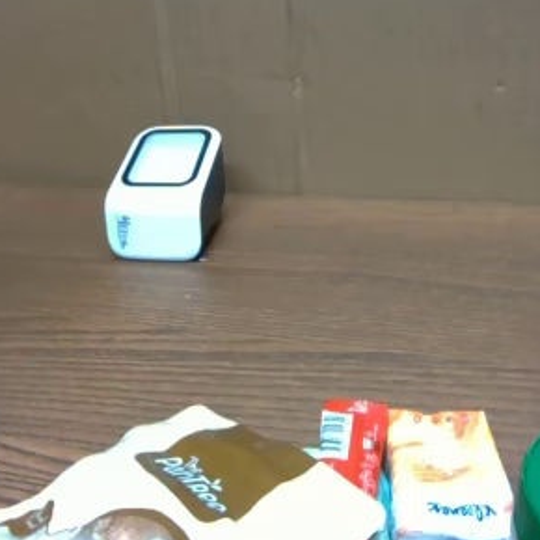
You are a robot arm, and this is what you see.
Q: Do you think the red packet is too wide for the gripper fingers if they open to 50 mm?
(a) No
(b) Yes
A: a
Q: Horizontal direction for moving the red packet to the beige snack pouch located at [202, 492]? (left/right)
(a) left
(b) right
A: a
